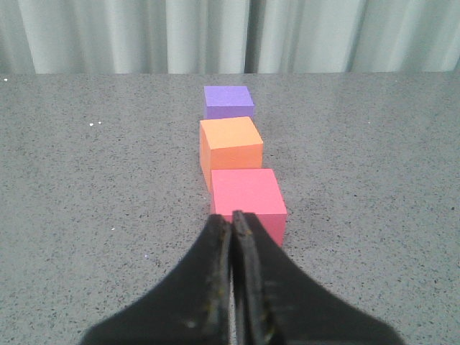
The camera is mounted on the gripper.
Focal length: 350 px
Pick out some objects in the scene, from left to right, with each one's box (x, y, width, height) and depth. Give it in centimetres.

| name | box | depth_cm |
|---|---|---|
| orange block | [200, 117, 63, 73] | 37.3 |
| purple block | [204, 86, 50, 33] | 45.0 |
| pink block | [211, 169, 76, 77] | 31.6 |

